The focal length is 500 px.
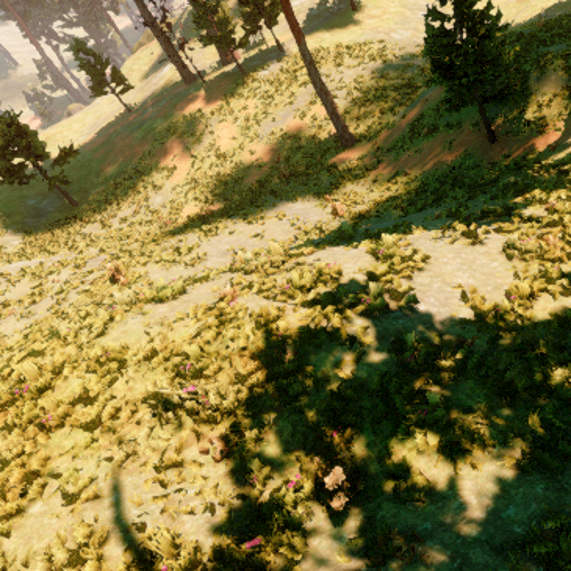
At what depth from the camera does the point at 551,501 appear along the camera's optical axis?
502 cm

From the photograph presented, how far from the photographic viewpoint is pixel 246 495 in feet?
20.7

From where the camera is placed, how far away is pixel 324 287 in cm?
907

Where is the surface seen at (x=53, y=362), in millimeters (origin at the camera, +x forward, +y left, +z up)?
(9414, 3918, -1348)

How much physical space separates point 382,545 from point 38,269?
22780mm

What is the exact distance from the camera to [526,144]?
16555 mm

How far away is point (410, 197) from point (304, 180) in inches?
367

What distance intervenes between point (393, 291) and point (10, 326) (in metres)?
15.1

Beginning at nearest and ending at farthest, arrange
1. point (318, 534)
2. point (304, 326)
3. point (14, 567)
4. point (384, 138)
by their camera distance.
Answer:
point (318, 534) → point (14, 567) → point (304, 326) → point (384, 138)

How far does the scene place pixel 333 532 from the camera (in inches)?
219

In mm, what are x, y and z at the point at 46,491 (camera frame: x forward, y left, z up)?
(6952, 3013, -2676)

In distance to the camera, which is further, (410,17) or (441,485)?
(410,17)

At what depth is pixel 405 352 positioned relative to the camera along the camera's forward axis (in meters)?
7.26

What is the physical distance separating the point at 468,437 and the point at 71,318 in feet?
48.0

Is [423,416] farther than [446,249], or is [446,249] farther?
[446,249]

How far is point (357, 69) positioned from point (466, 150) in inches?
674

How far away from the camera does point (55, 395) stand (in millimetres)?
8619

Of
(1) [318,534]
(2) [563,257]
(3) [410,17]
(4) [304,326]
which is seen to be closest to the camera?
(1) [318,534]

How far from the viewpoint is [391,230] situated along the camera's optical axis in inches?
540

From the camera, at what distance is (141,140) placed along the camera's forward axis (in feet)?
128

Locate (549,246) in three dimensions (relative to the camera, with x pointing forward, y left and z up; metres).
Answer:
(9.90, -5.62, 0.84)

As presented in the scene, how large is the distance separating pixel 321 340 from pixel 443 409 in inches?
83.7
